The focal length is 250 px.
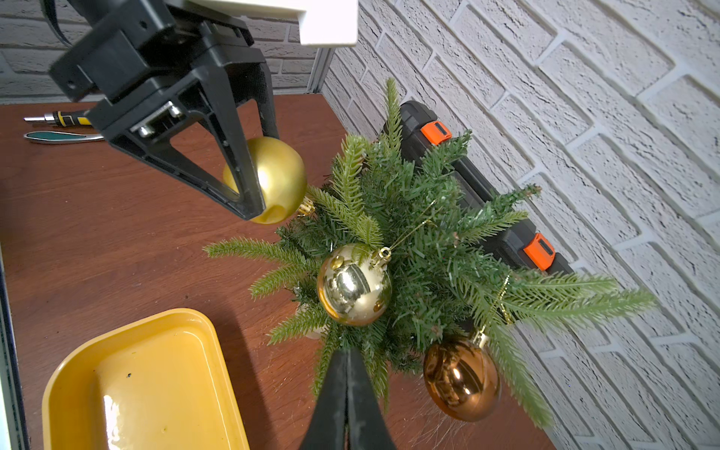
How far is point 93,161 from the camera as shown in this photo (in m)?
0.45

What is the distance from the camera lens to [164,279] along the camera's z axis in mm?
404

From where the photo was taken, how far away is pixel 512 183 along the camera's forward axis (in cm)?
52.3

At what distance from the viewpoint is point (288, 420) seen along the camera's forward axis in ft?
1.25

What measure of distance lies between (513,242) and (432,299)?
0.26 metres

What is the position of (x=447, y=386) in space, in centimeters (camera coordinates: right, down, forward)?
(6.6, 10.2, 16.6)

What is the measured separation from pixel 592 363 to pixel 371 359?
0.55 metres

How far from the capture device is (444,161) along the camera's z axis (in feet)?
0.77

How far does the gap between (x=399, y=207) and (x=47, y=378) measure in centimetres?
46.7

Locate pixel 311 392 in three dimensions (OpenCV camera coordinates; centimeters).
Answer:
(-5.8, 25.9, 40.8)

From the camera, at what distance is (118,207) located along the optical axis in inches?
16.76

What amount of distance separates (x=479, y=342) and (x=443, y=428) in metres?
0.41

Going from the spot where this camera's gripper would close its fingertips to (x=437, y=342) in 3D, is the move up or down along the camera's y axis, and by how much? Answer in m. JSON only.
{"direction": "down", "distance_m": 0.030}

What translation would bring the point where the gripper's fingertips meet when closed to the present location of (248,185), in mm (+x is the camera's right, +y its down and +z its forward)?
(-61, -71, 61)

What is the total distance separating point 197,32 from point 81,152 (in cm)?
49.8

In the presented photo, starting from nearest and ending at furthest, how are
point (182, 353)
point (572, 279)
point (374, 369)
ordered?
point (572, 279)
point (374, 369)
point (182, 353)

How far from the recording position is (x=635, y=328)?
17.20 inches

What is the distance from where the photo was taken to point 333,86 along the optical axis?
2.806ft

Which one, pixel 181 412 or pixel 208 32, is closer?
pixel 208 32

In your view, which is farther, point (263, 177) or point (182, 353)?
point (182, 353)

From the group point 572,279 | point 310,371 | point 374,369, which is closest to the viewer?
point 572,279

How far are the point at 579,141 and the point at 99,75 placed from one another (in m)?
0.60

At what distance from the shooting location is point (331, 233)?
0.801 ft

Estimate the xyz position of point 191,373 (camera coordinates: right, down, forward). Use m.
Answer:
(-0.223, 0.203, 0.362)

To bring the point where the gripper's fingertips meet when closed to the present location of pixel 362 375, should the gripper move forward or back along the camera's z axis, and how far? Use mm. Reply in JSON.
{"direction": "back", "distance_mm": 17}

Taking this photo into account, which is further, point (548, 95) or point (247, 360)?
point (548, 95)

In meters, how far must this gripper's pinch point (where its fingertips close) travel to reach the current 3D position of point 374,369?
0.17
